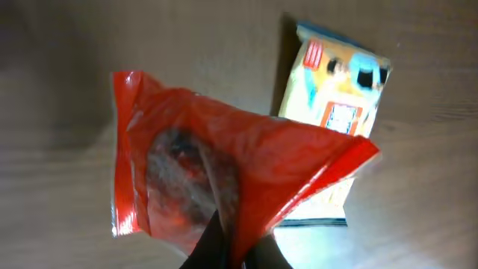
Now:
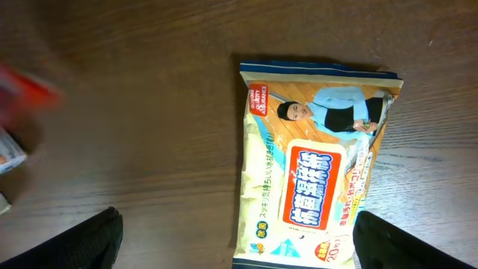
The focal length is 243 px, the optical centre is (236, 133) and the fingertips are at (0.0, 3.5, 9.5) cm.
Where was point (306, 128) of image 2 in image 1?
[344, 81]
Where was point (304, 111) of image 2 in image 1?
[346, 67]
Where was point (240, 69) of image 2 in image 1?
[298, 26]
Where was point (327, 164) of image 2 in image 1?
[352, 113]
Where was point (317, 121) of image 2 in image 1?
[352, 77]
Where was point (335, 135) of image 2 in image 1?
[362, 90]
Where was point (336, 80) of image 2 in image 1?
[360, 50]
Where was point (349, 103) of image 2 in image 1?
[370, 68]
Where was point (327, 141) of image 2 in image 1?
[356, 94]
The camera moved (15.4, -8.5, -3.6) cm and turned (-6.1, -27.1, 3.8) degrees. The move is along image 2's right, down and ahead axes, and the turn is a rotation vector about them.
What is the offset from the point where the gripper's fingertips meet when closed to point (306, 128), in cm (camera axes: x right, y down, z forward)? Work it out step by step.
Match in image 1: (344, 81)
Lens distortion: small
Corrected for the turn = (344, 81) rotated by (6.1, 27.1, -3.8) degrees = (539, 6)
Shift in x = 539 − 306 = 233 px
Pixels from centre = 539 − 236 = 303 px
Depth = (focal length × move right − pixels from centre × move ahead) ÷ shift = (243 × 15.4 − 303 × (-3.6)) ÷ 233 = (3742.2 − (-1090.8)) ÷ 233 = 4833 ÷ 233 = 20.7 cm
Right of the camera = (x − centre x) × depth ÷ focal length = (306 − 236) × 20.7 ÷ 243 = 6.0 cm
Down from the camera = (y − centre y) × depth ÷ focal length = (128 − 133) × 20.7 ÷ 243 = -0.4 cm
From the fingertips = (right, down, depth) − fingertips = (6.0, -0.4, 20.7) − (0.0, 3.5, 9.5) = (6.0, -3.9, 11.2) cm
Would the fingertips close on that exact spot? no
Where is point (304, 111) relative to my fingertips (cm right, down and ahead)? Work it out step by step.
Match in image 1: (346, 67)
Lens distortion: small
Corrected for the turn = (346, 67) rotated by (6.1, 27.1, -3.8) degrees = (544, -17)
Shift in x = 544 − 304 = 240 px
Pixels from centre = 544 − 236 = 308 px
Depth = (focal length × move right − pixels from centre × move ahead) ÷ shift = (243 × 15.4 − 308 × (-3.6)) ÷ 240 = (3742.2 − (-1108.8)) ÷ 240 = 4851 ÷ 240 = 20.2 cm
Right of the camera = (x − centre x) × depth ÷ focal length = (304 − 236) × 20.2 ÷ 243 = 5.7 cm
Down from the camera = (y − centre y) × depth ÷ focal length = (111 − 133) × 20.2 ÷ 243 = -1.8 cm
From the fingertips = (right, down, depth) − fingertips = (5.7, -1.8, 20.2) − (0.0, 3.5, 9.5) = (5.7, -5.3, 10.7) cm
Would the fingertips close on that exact spot? no
